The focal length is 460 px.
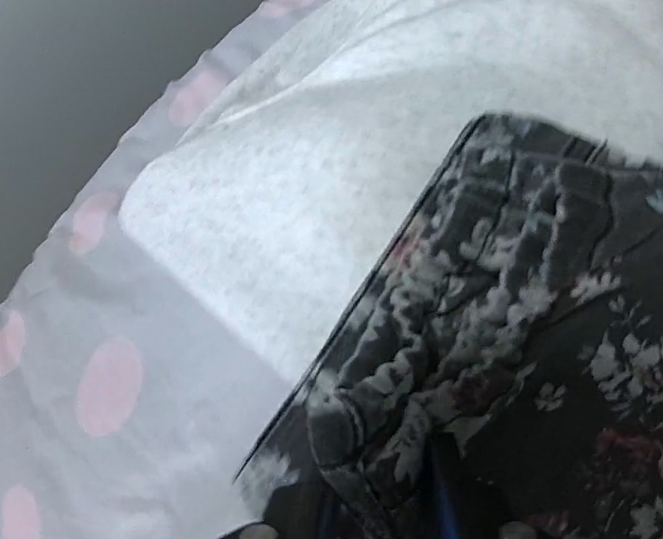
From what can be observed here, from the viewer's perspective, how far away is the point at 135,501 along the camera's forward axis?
0.238 metres

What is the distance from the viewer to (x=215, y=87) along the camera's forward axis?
0.457 meters

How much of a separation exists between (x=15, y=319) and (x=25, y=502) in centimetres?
17.7

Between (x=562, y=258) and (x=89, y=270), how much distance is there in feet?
1.227

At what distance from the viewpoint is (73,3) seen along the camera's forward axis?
2.994 ft

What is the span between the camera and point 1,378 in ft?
1.178

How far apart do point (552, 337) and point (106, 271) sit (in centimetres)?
34.6

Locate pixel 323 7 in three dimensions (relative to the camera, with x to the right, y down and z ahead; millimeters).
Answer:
(-16, -293, 455)

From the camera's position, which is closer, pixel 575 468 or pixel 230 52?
pixel 575 468

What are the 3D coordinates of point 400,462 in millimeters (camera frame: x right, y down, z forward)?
(18, 51, 113)

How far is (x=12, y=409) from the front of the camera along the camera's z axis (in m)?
0.341

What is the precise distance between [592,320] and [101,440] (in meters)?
0.300

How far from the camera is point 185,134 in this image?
43.2cm

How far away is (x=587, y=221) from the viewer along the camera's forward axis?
0.121 meters

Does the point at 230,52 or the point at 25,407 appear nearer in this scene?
the point at 25,407

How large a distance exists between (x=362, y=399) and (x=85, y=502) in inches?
10.65

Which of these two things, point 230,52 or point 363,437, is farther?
point 230,52

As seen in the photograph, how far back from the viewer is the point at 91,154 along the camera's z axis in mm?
1142

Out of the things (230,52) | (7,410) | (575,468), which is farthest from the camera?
(230,52)

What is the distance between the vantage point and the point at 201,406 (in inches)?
9.75

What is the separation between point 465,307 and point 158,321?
23.2 centimetres

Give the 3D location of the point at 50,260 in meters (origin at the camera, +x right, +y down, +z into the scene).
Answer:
(-0.280, -0.017, 0.398)

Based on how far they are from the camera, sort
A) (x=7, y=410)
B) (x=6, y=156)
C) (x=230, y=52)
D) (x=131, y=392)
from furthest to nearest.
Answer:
(x=6, y=156), (x=230, y=52), (x=7, y=410), (x=131, y=392)
